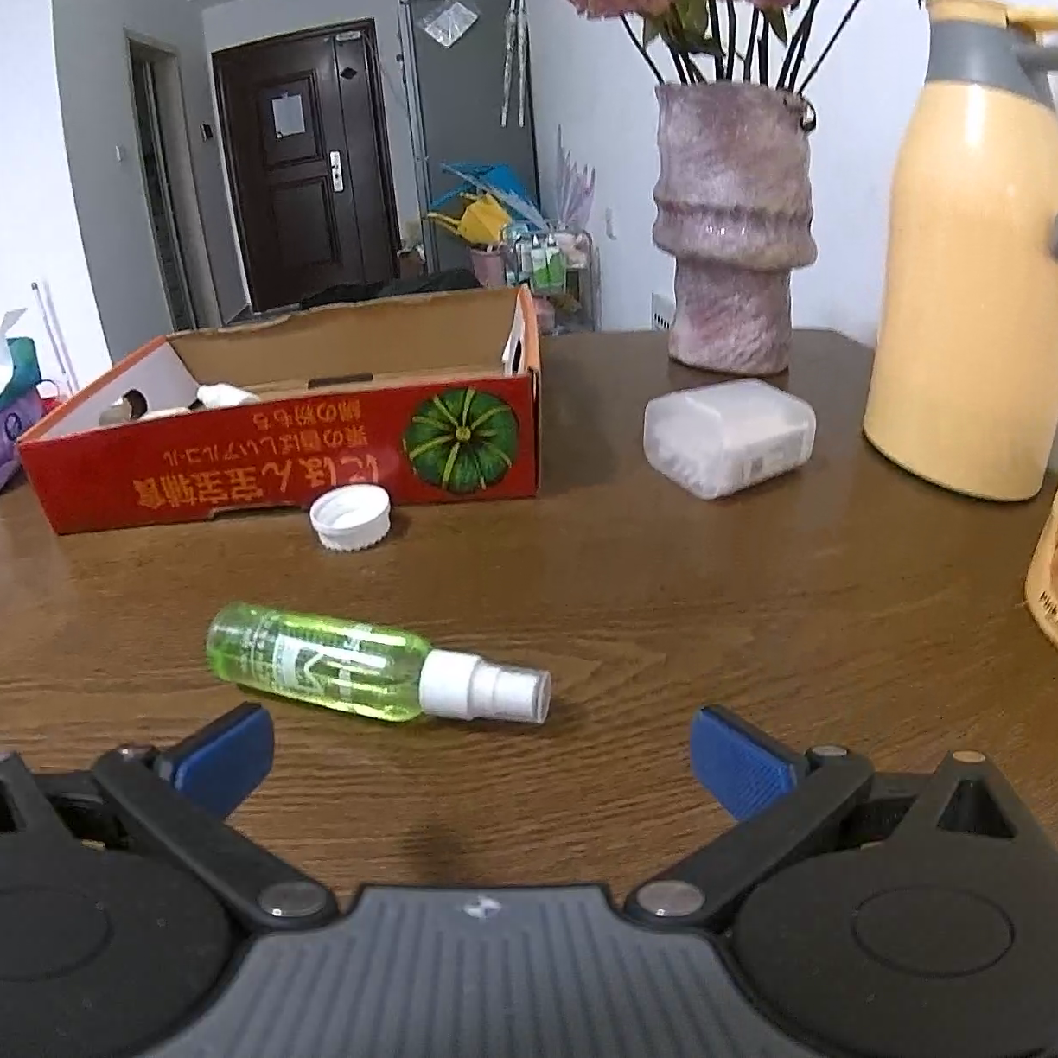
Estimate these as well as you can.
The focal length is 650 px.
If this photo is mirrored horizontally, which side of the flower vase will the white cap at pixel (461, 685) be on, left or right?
right
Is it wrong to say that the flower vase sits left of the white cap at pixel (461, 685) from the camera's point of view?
yes
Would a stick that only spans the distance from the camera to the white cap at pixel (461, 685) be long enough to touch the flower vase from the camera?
no
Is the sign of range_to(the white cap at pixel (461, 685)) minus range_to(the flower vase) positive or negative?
negative
